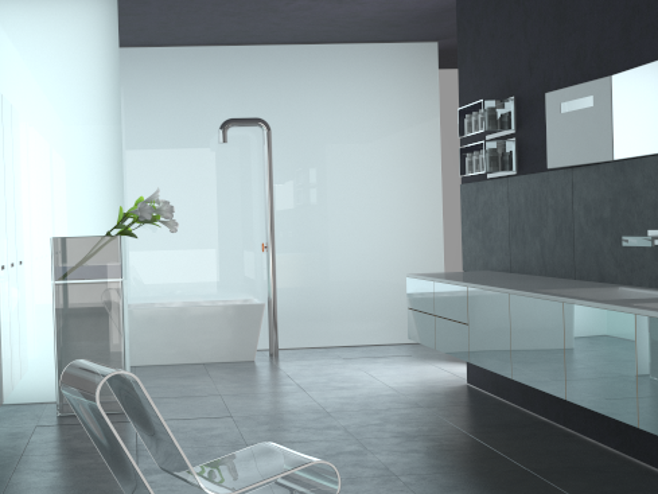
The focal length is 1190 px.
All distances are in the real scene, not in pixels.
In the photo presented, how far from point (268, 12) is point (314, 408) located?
4696 millimetres

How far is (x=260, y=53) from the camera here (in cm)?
1471

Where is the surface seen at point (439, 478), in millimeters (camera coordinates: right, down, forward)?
(648, 1367, 7103)

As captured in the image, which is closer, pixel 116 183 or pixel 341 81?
pixel 116 183

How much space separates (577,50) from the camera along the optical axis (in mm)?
8241

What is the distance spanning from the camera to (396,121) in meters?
15.0

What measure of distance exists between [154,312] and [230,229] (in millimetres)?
1793

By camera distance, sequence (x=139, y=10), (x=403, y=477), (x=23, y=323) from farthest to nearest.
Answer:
(x=139, y=10)
(x=23, y=323)
(x=403, y=477)

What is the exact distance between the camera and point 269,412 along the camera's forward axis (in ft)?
32.0

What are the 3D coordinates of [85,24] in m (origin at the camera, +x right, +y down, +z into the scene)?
(-2.19, -1.99, 10.60)

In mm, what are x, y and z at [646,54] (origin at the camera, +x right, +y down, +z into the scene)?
(1866, -1135, 7183)

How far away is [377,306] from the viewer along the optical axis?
15.0m

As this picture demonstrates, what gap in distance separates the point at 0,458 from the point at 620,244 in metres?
4.33

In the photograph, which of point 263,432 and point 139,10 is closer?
point 263,432

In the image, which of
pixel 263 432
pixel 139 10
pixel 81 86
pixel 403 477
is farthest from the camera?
pixel 139 10

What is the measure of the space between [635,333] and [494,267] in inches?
179

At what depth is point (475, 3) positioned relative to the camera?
10548mm

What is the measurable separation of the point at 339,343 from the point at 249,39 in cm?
390

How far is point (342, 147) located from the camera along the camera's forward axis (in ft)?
48.9

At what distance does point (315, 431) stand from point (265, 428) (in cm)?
41

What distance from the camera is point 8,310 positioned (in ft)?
28.5

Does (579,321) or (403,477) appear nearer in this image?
(579,321)

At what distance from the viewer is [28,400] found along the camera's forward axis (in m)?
10.6
